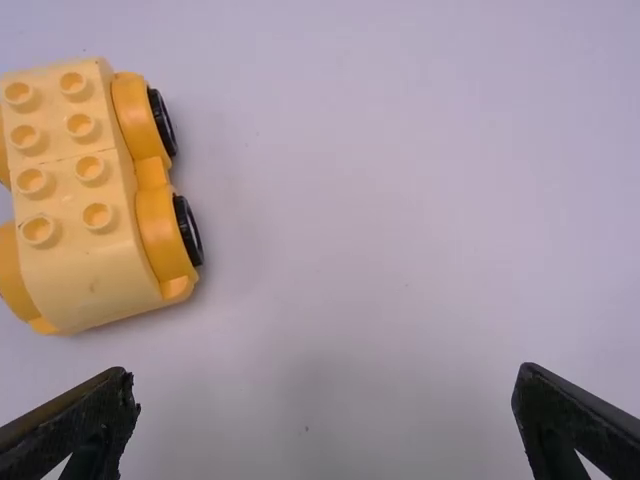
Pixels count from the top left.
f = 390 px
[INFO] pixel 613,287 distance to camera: 16.6 cm
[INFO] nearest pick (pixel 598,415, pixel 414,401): Pixel 598,415
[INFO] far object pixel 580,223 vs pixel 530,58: Pixel 530,58
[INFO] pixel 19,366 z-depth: 13.6 cm
